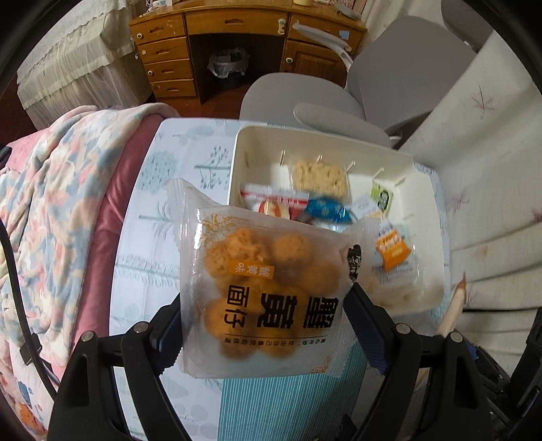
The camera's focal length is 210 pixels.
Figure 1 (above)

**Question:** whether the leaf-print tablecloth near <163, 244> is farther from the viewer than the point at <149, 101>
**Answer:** nope

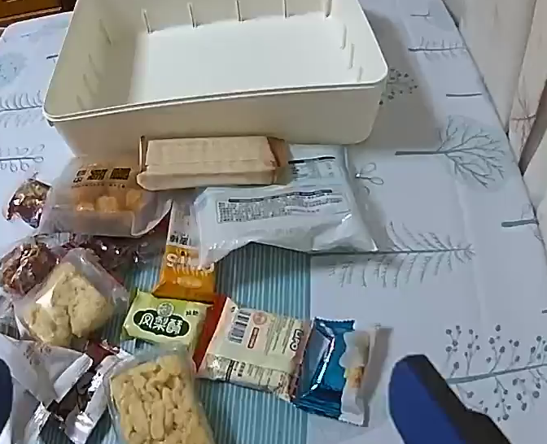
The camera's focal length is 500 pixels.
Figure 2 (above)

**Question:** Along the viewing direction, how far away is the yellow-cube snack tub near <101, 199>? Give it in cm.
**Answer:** 40 cm

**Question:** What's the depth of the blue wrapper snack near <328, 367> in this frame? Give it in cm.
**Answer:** 34 cm

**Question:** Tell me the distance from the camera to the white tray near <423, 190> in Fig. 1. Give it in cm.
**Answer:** 28 cm

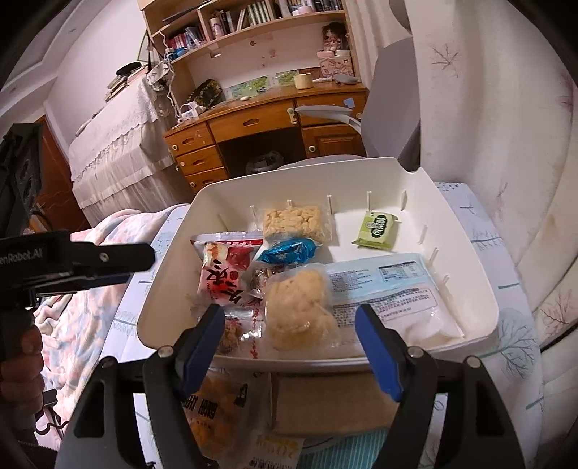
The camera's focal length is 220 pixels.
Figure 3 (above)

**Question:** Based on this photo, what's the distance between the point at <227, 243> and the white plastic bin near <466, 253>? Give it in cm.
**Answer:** 25 cm

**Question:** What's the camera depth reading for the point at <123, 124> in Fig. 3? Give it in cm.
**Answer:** 101 cm

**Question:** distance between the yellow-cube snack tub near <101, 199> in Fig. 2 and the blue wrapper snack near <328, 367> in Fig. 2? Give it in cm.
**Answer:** 22 cm

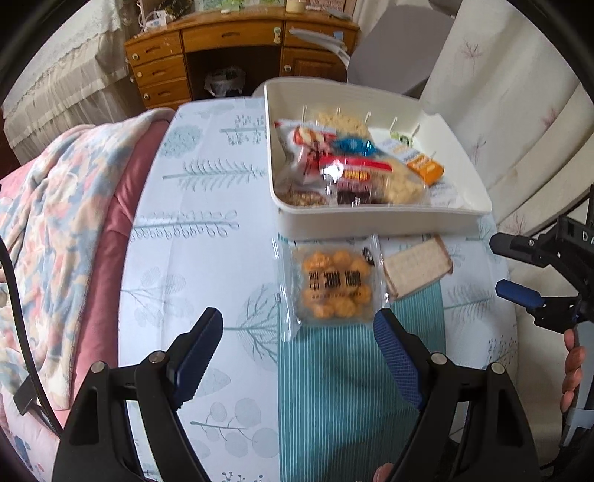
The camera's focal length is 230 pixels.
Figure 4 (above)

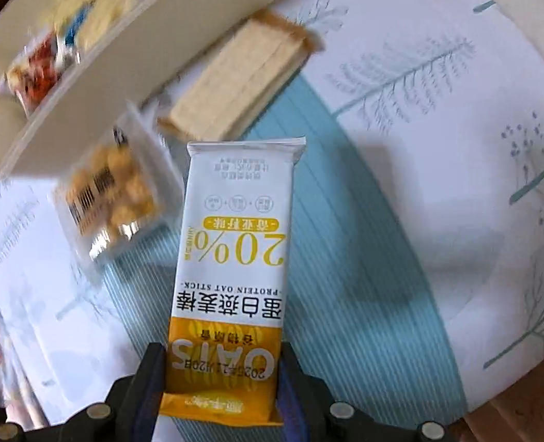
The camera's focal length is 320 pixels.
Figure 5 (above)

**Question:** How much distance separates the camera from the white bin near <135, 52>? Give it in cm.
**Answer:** 17 cm

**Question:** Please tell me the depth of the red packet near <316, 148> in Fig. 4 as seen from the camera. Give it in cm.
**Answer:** 26 cm

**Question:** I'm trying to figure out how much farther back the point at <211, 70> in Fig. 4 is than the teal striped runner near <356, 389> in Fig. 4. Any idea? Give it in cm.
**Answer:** 84 cm

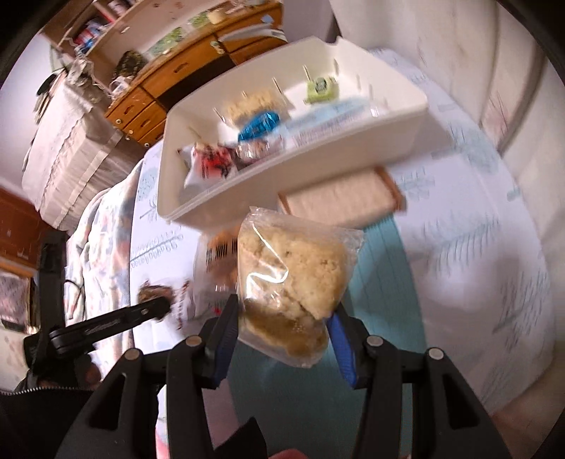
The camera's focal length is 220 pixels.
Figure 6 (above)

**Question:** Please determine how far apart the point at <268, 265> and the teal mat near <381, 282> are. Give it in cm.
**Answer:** 14 cm

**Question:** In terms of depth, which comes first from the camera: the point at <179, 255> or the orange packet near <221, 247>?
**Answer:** the orange packet near <221, 247>

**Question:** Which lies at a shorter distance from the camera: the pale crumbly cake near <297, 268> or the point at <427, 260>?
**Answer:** the pale crumbly cake near <297, 268>

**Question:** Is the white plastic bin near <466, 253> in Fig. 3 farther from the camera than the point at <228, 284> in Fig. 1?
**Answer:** yep

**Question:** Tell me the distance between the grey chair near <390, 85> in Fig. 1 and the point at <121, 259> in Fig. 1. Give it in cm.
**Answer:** 75 cm

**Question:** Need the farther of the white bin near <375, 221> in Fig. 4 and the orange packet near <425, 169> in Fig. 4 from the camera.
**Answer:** the orange packet

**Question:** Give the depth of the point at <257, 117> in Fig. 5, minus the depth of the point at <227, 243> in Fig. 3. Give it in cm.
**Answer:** -5 cm

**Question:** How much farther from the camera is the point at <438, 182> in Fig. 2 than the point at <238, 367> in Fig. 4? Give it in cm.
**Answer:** 23 cm

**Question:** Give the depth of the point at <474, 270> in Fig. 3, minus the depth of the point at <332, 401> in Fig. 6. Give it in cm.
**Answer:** -4 cm

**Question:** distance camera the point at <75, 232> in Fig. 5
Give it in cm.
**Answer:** 18 cm

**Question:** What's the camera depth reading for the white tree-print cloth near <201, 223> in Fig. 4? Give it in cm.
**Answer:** 27 cm

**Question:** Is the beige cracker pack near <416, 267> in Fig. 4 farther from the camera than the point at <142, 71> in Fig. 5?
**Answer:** yep

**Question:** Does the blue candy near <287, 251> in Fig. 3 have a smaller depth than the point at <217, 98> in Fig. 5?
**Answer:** nope

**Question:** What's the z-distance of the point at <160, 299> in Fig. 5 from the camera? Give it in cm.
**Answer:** 21 cm

